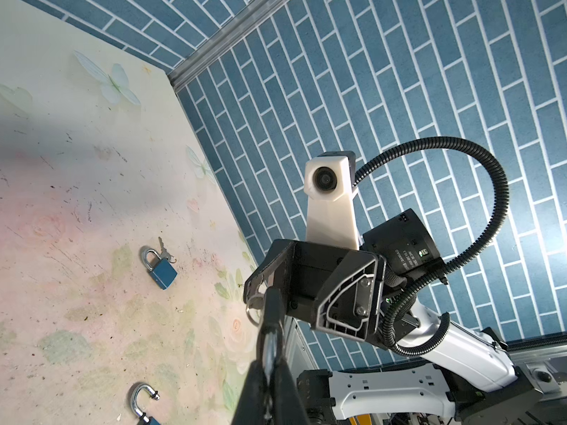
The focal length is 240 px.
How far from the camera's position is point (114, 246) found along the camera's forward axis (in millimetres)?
320

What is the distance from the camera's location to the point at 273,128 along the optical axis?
68.2cm

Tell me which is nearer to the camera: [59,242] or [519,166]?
[59,242]

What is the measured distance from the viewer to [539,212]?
60.1 centimetres

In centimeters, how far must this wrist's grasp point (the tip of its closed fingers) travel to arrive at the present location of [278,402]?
2.5

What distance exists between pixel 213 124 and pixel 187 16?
0.235 meters

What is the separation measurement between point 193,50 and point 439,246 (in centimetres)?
80.6

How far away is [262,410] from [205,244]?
1.564ft

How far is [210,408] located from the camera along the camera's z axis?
0.357 metres

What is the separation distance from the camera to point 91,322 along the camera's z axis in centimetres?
25.6

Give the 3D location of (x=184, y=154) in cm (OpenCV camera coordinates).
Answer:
(-24.1, -12.8, 56.9)

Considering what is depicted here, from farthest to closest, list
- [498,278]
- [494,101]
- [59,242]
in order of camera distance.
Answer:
[498,278] → [494,101] → [59,242]

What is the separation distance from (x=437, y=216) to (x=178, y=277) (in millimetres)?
636

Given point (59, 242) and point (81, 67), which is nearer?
point (59, 242)

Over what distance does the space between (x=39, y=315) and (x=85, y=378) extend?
78mm

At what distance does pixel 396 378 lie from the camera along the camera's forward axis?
0.408m

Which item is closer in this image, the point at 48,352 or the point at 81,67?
the point at 48,352

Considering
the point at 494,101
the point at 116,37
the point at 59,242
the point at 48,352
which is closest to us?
the point at 48,352

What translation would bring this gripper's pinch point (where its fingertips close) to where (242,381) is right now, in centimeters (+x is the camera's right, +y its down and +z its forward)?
(-7.5, 25.8, 36.0)

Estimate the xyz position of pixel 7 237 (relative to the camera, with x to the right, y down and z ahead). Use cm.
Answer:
(-27.8, 2.2, 22.0)

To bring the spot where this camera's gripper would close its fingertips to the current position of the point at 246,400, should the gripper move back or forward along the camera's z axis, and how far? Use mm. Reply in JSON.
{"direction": "back", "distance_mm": 23}

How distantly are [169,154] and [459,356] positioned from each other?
0.589 metres

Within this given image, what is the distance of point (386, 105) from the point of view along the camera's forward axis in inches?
24.32

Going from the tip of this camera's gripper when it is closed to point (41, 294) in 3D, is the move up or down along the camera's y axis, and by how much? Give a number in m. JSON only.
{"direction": "down", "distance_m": 0.020}

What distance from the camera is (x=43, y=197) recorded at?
26.3 centimetres

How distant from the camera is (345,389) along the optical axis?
421mm

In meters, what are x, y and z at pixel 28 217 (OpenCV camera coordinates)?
(-0.280, 0.004, 0.242)
